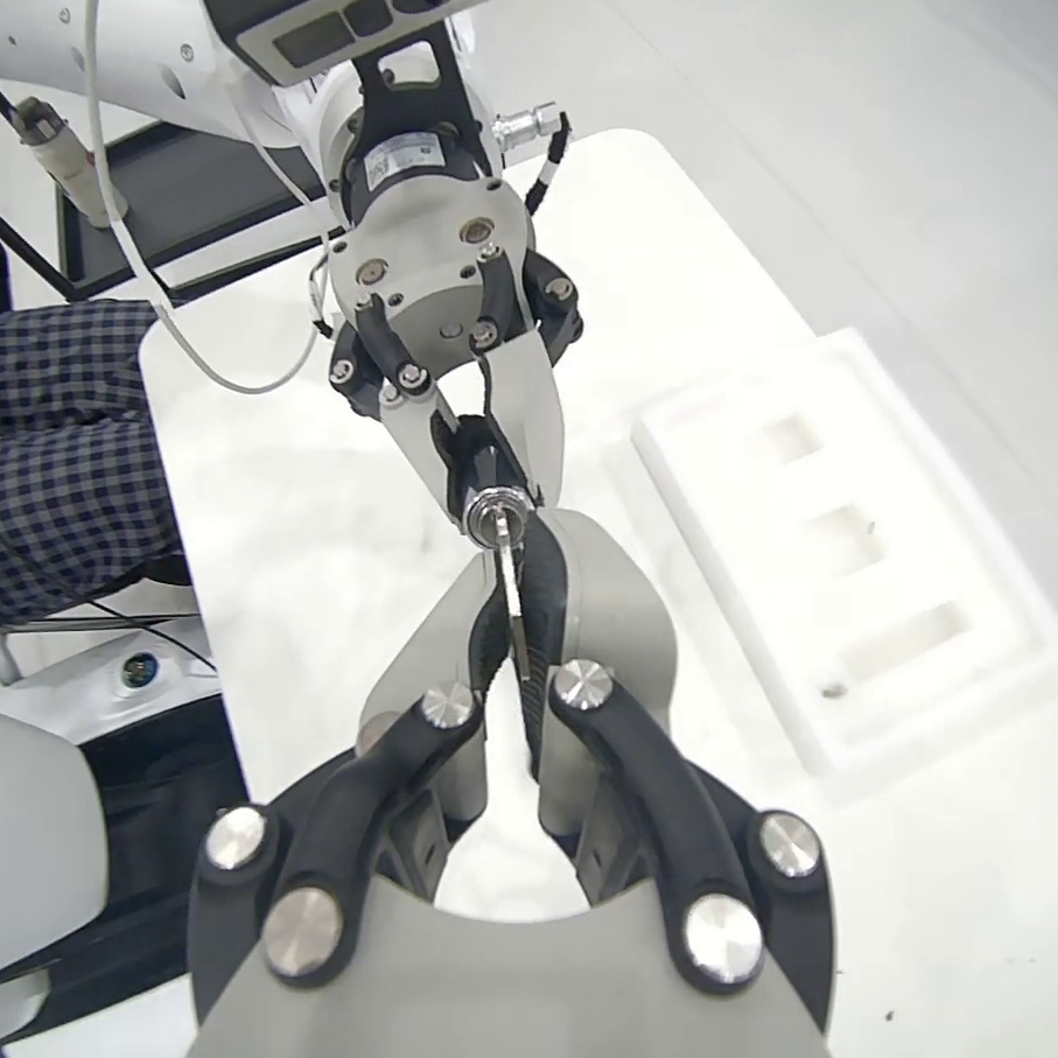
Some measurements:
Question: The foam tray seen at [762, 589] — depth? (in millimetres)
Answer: About 413 millimetres

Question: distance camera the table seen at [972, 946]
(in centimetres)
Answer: About 36 centimetres

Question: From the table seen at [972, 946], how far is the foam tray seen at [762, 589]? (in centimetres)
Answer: About 29 centimetres

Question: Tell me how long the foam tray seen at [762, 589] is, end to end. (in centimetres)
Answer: About 31 centimetres

